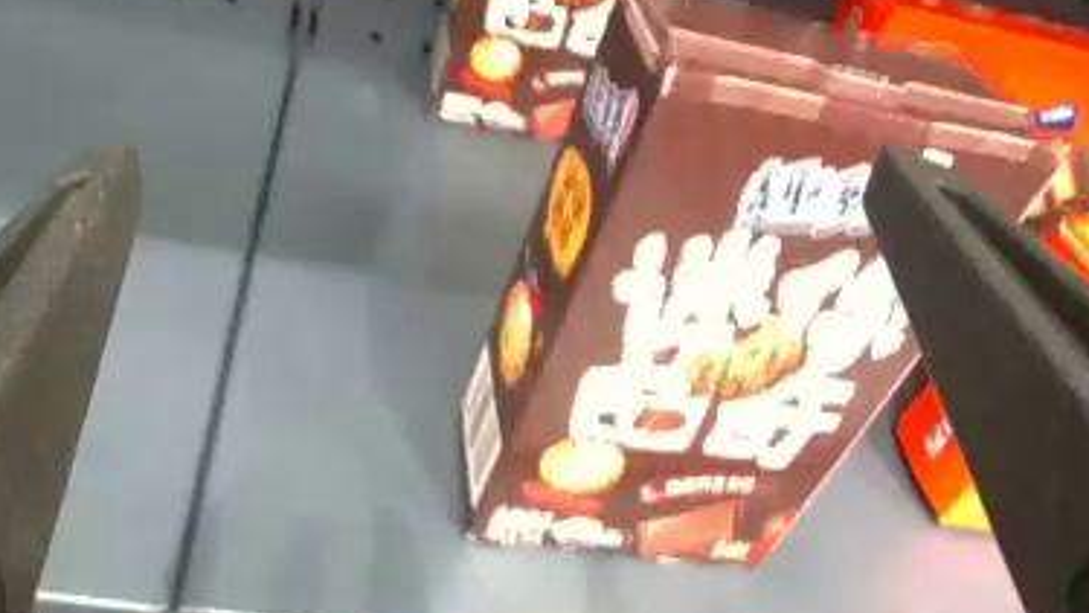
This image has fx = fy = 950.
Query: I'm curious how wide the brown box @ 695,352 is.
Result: Approx. 9.5 centimetres.
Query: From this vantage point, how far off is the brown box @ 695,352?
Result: Approx. 21.8 centimetres.
